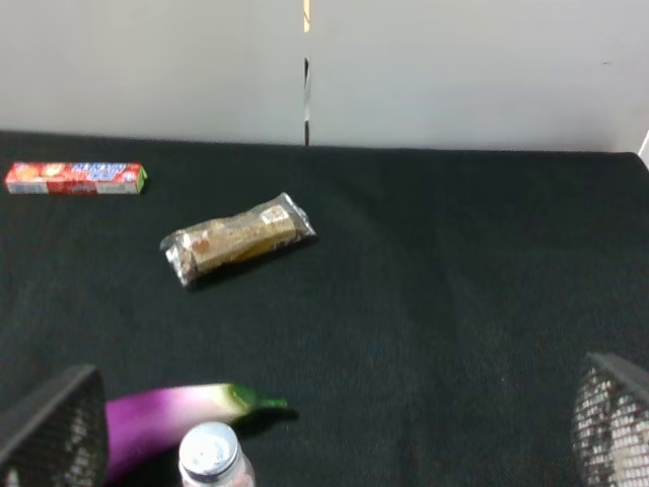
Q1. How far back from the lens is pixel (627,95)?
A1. 26.1 inches.

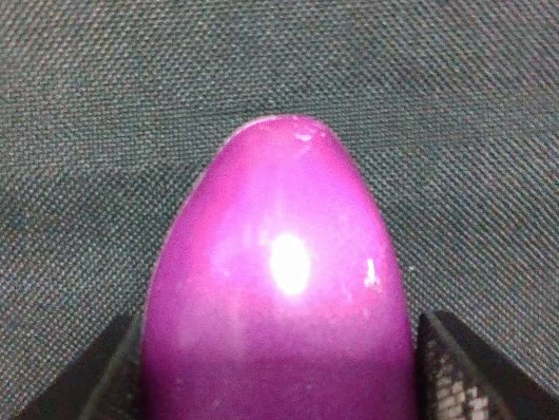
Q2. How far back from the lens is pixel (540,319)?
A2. 8.3 inches.

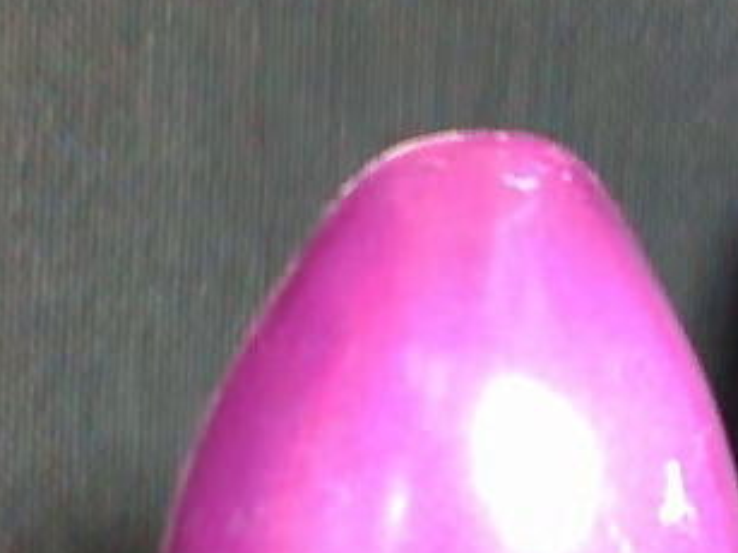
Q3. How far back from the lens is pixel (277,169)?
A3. 8.6 inches.

